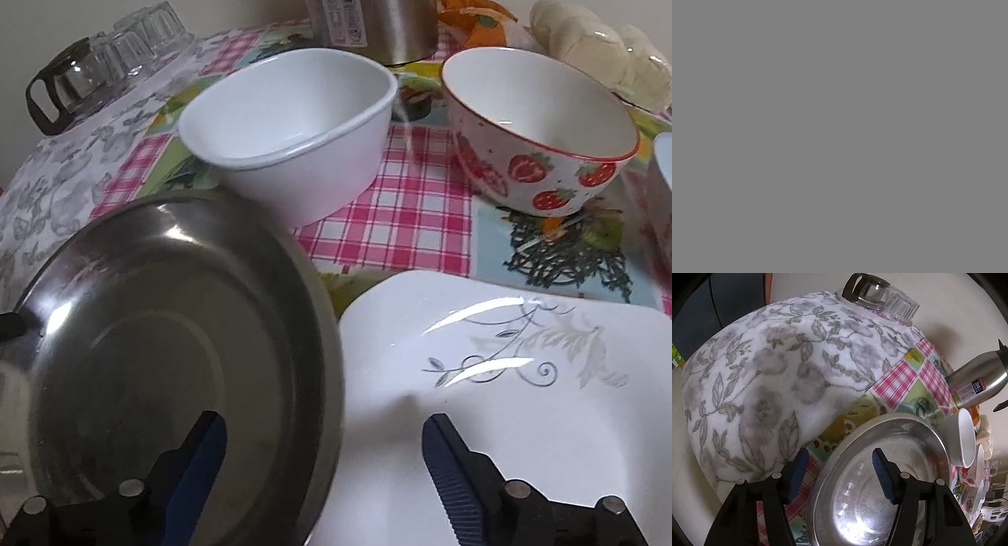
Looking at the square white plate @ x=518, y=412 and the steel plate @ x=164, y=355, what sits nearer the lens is the square white plate.
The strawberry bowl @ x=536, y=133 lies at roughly 8 inches from the camera.
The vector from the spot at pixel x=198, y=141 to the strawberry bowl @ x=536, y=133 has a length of 8 inches.
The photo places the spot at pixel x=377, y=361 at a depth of 5 inches.
